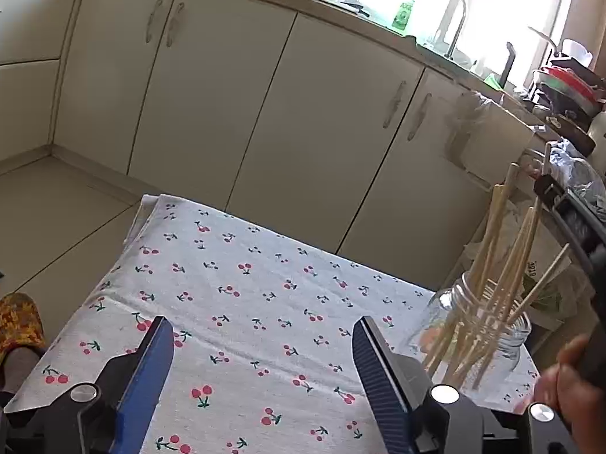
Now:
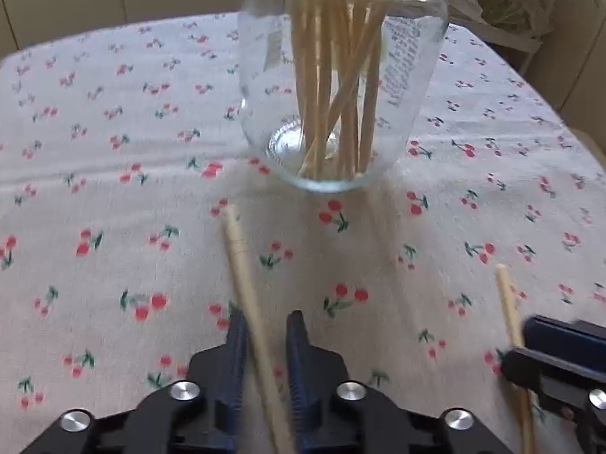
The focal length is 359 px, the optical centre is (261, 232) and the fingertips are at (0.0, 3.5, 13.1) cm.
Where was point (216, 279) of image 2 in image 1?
out of view
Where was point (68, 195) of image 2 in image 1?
[255, 376]
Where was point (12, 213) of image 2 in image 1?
[208, 367]
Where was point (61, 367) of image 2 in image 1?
out of view
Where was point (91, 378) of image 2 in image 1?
out of view
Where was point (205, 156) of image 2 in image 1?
[345, 388]
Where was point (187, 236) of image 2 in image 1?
[332, 437]
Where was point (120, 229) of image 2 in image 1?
[293, 418]
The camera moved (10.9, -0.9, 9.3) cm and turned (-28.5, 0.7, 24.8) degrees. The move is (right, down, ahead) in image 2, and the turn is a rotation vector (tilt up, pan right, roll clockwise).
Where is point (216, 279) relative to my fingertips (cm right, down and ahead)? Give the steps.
In image 1: out of view, so can't triangulate
Estimated depth ≈ 14.3 cm
Right of the camera = (x − centre x) × depth ÷ focal length = (216 − 261) × 14.3 ÷ 359 = -1.8 cm
Down from the camera = (y − centre y) × depth ÷ focal length = (279 − 232) × 14.3 ÷ 359 = 1.9 cm
Offset = (right, down, depth) − fingertips = (-1.8, 1.9, 14.3) − (0.0, 3.5, 13.1) = (-1.8, -1.6, 1.2) cm
Between the fingers? no
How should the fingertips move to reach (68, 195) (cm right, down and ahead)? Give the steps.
In image 1: (255, 376)
Lens distortion: too large to triangulate
Estimated depth ≈ 16.4 cm
Right of the camera ≈ -9.9 cm
Down from the camera ≈ -1.9 cm
Offset = (right, down, depth) − fingertips = (-9.9, -1.9, 16.4) − (0.0, 3.5, 13.1) = (-9.9, -5.4, 3.3) cm
Between the fingers? no
